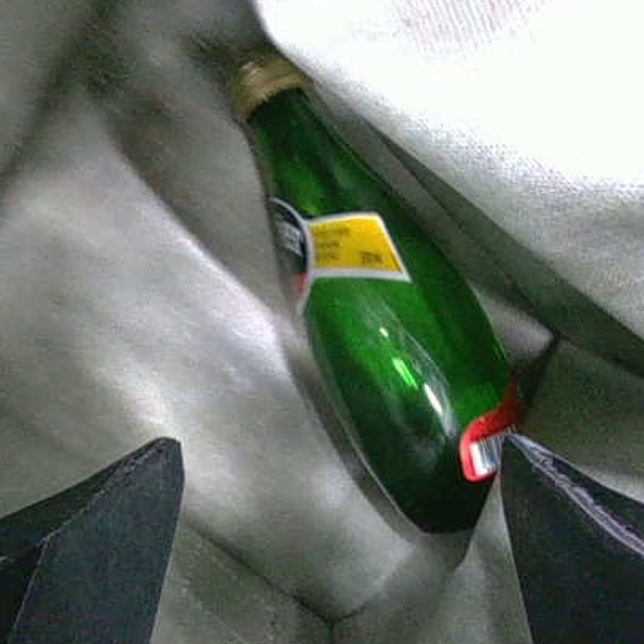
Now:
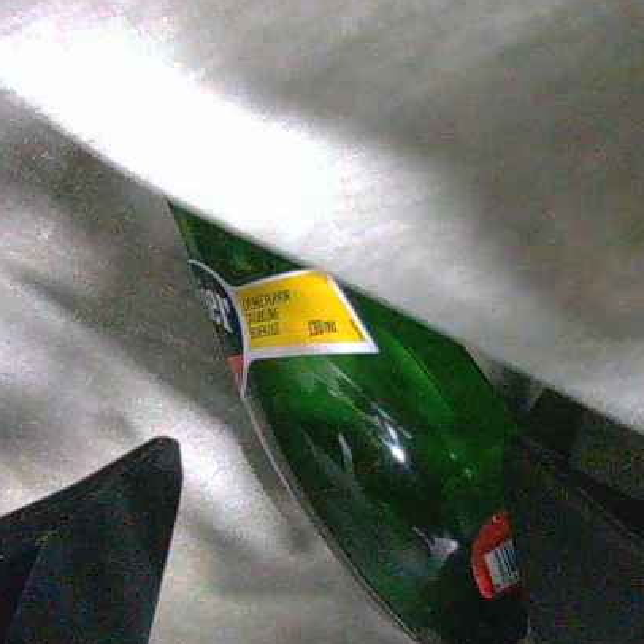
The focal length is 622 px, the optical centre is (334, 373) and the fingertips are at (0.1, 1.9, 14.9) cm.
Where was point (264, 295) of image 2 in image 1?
[330, 230]
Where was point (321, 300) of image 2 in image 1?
[372, 237]
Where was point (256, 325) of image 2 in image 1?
[321, 252]
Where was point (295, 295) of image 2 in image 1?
[354, 232]
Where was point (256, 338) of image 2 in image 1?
[319, 261]
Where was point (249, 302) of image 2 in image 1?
[318, 234]
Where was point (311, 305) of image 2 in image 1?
[364, 240]
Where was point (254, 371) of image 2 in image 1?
[314, 287]
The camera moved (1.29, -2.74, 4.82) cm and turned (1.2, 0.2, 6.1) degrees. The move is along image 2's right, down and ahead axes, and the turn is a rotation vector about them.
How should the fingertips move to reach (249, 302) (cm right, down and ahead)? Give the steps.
Match in image 1: (318, 234)
Lens distortion: small
Without the rotation = (318, 234) rotated by (-1.2, -0.2, -6.1) degrees = (302, 250)
Disparity in x = 302 - 249 = 53 px
Pixels from centre = 302 - 334 = -32 px
Depth = (focal length · move right - pixels from centre · move ahead) / disparity = (622 · 1.29 - (-32) · 4.82) / 53 = (802.38 - (-154.24)) / 53 = 956.62 / 53 = 18.0 cm
Right of the camera = (x - centre x) · depth / focal length = (249 - 334) · 18.0 / 622 = -2.5 cm
Down from the camera = (y - centre y) · depth / focal length = (302 - 373) · 18.0 / 622 = -2.1 cm
Offset = (right, down, depth) - fingertips = (-2.5, -2.1, 18.0) - (0.1, 1.9, 14.9) = (-2.6, -4.0, 3.1) cm
Is that point where the fingertips would close? no
